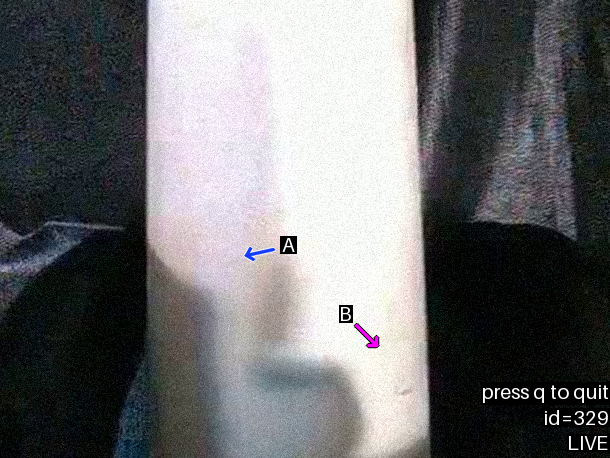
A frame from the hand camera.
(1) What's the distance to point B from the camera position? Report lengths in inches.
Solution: 3.2 inches
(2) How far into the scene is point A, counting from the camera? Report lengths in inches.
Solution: 3.1 inches
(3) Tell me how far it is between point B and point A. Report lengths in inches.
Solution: 0.8 inches
